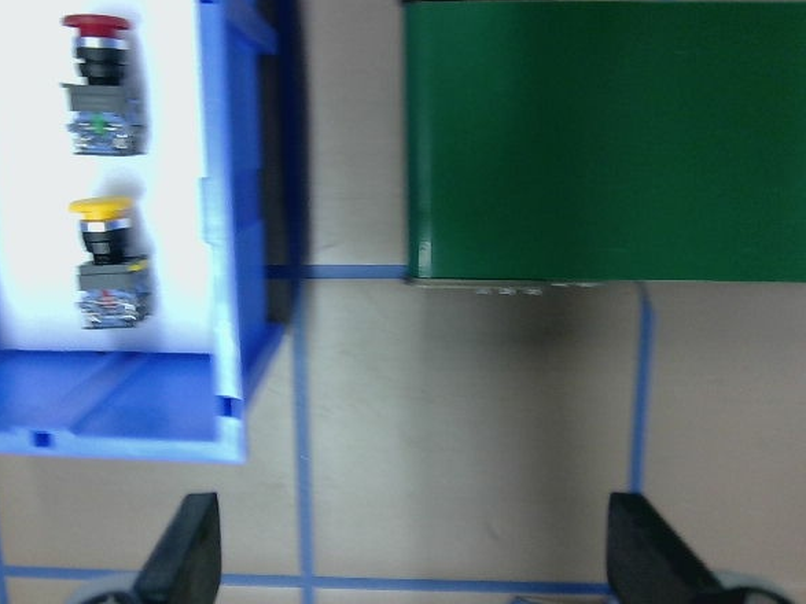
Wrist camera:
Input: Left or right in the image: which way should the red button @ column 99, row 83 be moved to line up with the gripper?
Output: Right.
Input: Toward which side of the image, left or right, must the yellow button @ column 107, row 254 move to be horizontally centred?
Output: Right.
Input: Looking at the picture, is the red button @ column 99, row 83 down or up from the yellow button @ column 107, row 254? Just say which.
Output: Up.
